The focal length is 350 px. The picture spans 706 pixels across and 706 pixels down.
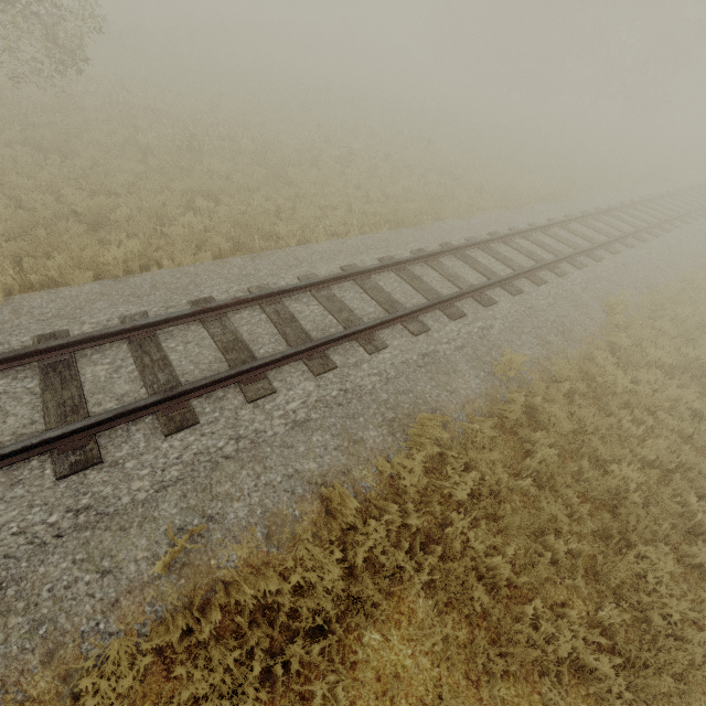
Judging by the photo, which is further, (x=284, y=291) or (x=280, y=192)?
(x=280, y=192)

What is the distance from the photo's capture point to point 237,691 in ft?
10.6

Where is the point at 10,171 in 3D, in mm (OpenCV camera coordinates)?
(-8748, -4635, 9016)

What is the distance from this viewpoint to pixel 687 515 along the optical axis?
5.48 meters

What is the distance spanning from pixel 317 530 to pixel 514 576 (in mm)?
2431

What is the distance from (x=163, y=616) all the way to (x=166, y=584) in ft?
0.92

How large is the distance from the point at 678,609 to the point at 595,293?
7.37m

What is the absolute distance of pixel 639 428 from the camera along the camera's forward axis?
22.4 feet

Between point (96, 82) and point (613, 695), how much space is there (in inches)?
960

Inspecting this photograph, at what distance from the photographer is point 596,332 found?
8242 mm

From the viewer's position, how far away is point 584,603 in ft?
14.6

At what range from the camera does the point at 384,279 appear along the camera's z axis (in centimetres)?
783

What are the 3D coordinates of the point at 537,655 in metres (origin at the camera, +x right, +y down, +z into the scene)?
(1.96, 3.21, 3.74)

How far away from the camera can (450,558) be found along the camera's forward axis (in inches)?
166

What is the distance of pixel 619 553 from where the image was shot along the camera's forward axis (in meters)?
4.99

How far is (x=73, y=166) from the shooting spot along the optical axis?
10227 millimetres

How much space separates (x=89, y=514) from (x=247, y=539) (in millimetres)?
1663

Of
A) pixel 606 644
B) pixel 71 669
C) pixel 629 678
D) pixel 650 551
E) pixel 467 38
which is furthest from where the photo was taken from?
pixel 467 38

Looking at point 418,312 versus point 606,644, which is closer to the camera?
point 606,644

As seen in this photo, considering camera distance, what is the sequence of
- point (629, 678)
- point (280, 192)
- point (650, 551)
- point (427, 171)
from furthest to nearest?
point (427, 171) > point (280, 192) > point (650, 551) > point (629, 678)

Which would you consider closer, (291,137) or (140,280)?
(140,280)
